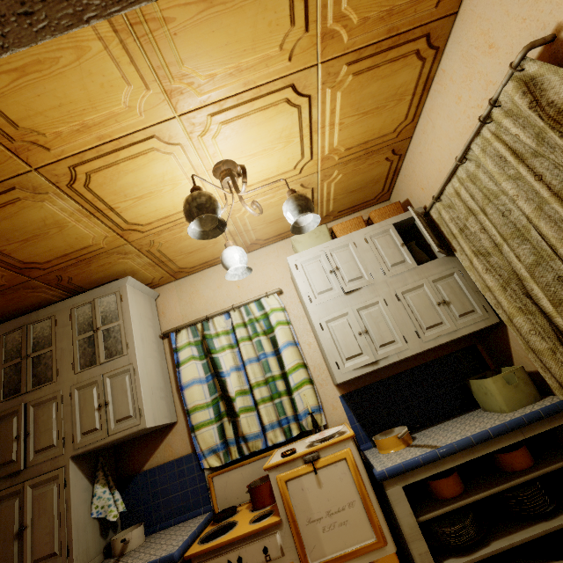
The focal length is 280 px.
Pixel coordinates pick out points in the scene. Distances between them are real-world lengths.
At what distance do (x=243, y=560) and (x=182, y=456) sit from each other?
3.35 ft

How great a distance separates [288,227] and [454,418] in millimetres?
2203

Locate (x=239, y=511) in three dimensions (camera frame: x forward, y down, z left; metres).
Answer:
(2.11, 1.72, 0.31)

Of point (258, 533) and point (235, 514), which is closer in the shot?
point (258, 533)

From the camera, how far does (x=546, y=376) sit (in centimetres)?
177

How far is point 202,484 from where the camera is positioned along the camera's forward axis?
7.67 ft

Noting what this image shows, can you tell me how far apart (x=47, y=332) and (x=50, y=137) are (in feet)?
6.02

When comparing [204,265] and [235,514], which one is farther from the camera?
[204,265]

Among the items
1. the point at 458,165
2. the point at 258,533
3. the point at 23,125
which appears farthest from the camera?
the point at 458,165

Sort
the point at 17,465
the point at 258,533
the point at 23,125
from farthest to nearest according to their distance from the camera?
the point at 17,465, the point at 258,533, the point at 23,125

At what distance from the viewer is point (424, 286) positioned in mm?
2240

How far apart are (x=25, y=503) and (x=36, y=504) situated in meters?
0.09

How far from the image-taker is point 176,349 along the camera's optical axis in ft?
8.95

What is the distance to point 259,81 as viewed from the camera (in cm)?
154

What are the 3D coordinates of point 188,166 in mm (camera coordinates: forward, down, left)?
(1863, -760, 614)

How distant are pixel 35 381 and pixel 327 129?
10.0 feet

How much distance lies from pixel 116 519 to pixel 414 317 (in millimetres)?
2894

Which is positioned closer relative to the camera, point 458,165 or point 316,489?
point 316,489

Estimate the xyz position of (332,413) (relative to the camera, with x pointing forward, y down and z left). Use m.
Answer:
(2.43, 1.14, -0.44)

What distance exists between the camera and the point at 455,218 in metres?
2.06

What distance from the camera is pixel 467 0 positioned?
1499 millimetres

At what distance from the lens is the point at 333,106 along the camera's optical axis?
1.84 meters

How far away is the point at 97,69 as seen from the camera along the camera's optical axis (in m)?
1.26
